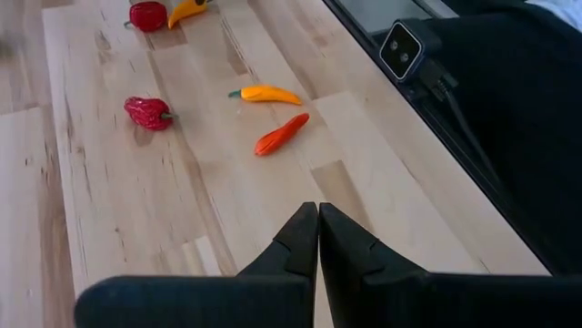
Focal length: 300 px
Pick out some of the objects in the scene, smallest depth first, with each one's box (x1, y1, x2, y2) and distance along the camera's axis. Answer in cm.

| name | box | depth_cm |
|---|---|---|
| red wrinkled pepper | [124, 97, 176, 130] | 24.3 |
| orange-red chili pepper | [255, 113, 309, 156] | 24.9 |
| yellow chili pepper | [228, 85, 302, 105] | 27.4 |
| black camera | [380, 18, 442, 82] | 27.8 |

